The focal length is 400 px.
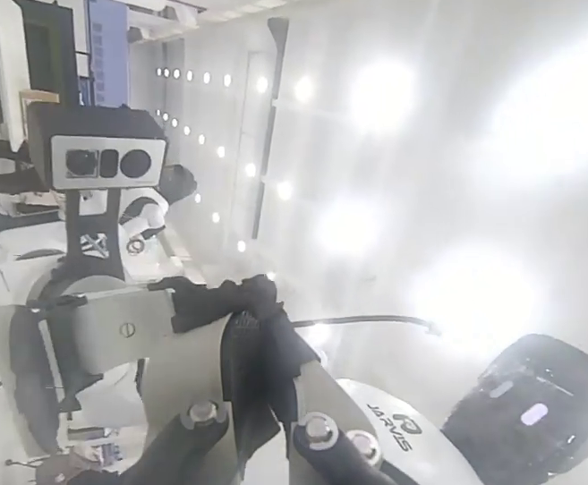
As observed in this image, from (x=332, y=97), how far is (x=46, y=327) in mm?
5795

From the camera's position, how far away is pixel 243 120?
22.544ft

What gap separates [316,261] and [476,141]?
95.63 inches

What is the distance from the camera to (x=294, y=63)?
6.230m

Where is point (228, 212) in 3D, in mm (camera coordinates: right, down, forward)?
(-1157, -437, 7101)

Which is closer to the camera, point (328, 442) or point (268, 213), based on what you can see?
point (328, 442)

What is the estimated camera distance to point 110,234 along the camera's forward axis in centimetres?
27.5

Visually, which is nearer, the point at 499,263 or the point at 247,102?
the point at 499,263

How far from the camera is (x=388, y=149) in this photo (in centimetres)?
495.3

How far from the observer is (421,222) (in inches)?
177.94

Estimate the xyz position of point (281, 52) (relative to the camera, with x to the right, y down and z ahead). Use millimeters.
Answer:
(-219, -2598, 6460)

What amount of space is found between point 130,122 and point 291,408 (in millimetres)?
193

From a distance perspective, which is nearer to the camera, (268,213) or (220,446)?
(220,446)

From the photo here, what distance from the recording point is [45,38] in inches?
107.90

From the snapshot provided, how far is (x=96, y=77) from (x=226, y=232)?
9.256 ft

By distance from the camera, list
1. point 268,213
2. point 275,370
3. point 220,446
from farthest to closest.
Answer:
1. point 268,213
2. point 275,370
3. point 220,446

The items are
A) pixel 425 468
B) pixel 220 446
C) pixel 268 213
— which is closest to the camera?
pixel 220 446

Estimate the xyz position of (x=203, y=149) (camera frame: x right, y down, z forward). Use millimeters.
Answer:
(-1591, -1487, 7288)

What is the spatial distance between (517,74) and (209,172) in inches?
186.22

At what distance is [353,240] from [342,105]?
66.10 inches

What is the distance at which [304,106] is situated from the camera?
6.065 metres

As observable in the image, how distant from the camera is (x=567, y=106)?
141.65 inches

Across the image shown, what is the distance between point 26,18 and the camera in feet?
8.752
